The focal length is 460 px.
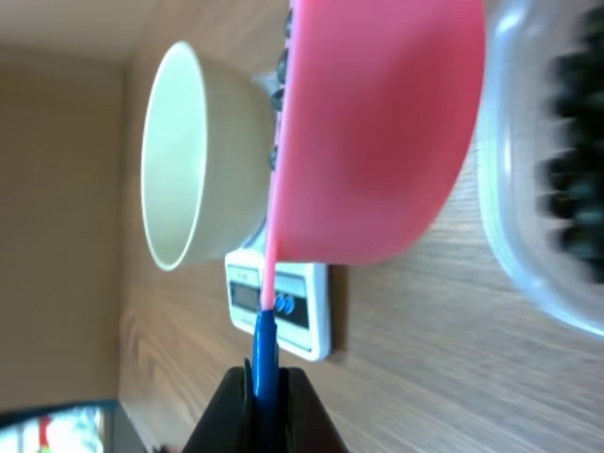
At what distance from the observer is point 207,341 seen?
556mm

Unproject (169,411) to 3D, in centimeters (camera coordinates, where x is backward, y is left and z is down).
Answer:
(-69.3, 20.5, 28.5)

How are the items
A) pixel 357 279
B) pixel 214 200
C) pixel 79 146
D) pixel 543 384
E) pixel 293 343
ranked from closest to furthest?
pixel 543 384, pixel 214 200, pixel 357 279, pixel 293 343, pixel 79 146

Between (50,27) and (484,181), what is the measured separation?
94.4 centimetres

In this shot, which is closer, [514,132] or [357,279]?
[514,132]

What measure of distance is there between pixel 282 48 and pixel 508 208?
0.310 meters

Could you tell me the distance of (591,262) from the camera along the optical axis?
0.131 metres

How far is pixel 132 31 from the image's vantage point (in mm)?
857

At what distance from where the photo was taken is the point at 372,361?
0.982 ft

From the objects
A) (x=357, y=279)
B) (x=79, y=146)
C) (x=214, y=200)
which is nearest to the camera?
(x=214, y=200)

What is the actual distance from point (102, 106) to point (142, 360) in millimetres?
577

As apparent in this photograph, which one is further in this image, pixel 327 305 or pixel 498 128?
pixel 327 305

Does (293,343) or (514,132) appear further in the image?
(293,343)

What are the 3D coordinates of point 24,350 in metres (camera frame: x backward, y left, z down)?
(-0.946, 0.599, 0.268)

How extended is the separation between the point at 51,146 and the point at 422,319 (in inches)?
37.99

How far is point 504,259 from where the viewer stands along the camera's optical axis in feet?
0.452

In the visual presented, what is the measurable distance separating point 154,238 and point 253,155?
0.139 metres

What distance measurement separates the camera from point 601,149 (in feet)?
0.436

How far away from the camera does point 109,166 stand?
103.1 cm

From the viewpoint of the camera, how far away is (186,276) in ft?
2.064

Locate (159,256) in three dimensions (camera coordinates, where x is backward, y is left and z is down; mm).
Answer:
(-362, 115, 24)

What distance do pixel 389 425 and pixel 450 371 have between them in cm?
6.4

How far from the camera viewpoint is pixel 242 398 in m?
0.076
